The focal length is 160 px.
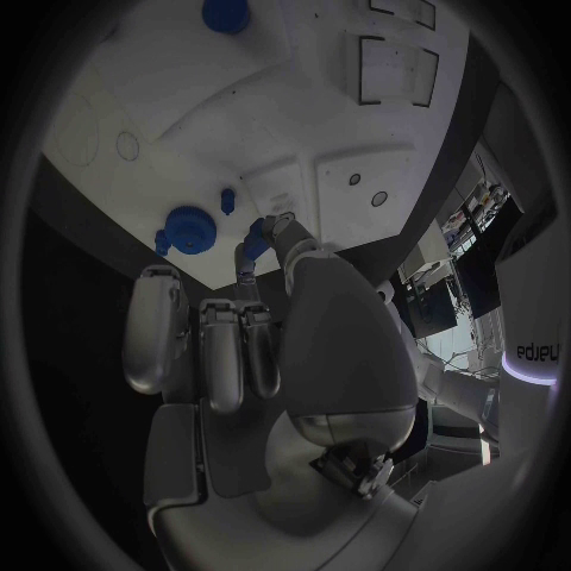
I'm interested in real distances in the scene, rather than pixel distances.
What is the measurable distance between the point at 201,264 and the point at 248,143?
0.577ft

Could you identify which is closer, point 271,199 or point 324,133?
point 324,133

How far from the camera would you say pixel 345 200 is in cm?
16.4

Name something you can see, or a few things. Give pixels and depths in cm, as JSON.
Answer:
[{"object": "gear", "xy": [188, 227], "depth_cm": 15.0}, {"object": "short blue peg", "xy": [226, 199], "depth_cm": 13.7}, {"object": "board", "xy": [286, 108], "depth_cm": 9.0}]

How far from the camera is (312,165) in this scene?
0.134 meters

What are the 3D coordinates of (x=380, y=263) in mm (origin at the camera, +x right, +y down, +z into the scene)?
(238, -41, 346)

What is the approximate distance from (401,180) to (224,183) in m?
0.196

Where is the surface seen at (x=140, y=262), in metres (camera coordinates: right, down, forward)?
(-0.227, -0.029, 0.194)

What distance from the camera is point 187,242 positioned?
6.22 inches

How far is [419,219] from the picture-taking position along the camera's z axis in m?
0.220

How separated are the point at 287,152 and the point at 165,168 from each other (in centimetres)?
10.8

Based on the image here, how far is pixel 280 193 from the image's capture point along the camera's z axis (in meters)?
0.147

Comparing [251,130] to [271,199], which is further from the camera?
[271,199]

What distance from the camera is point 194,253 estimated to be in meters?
0.175

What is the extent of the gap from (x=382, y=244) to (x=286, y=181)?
0.238 meters

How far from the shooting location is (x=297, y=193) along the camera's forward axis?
15.0cm

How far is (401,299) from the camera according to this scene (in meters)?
1.260

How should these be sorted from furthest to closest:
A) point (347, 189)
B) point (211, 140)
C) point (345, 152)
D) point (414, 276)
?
point (414, 276)
point (347, 189)
point (345, 152)
point (211, 140)
